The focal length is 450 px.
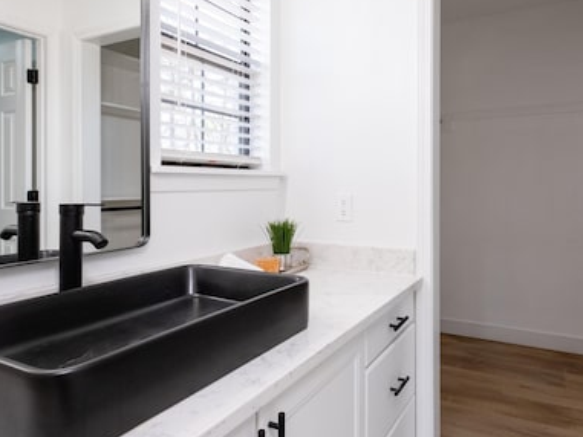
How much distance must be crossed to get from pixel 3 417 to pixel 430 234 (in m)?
1.38

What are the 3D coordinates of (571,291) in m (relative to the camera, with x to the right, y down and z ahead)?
(1.91, 0.49, 2.93)

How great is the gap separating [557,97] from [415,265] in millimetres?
2039

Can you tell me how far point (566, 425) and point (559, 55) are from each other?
89.8 inches

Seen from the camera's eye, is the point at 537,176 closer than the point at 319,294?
No

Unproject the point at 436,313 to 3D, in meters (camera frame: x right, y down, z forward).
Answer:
(0.59, 0.38, 1.78)

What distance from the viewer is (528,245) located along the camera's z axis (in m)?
3.07

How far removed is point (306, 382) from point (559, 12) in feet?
10.1

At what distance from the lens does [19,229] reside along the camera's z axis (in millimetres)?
1118

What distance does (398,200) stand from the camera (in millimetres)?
1737

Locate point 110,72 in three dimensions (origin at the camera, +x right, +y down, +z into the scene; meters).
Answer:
(-0.51, -0.42, 1.29)

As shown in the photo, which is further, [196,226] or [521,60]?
[521,60]

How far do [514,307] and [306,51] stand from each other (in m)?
2.42

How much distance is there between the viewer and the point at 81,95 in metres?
1.22

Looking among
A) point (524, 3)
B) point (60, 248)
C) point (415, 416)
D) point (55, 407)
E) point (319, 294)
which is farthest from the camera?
point (524, 3)

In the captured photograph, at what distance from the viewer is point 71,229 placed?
3.80ft

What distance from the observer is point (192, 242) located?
1597 mm

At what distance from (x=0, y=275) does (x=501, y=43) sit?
128 inches

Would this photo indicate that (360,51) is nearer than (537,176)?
Yes

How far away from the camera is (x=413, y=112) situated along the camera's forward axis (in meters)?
1.66

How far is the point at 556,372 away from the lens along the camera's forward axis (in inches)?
106

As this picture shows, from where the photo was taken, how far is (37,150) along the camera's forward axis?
1132 mm

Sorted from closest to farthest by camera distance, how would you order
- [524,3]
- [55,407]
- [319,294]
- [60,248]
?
[55,407] → [60,248] → [319,294] → [524,3]
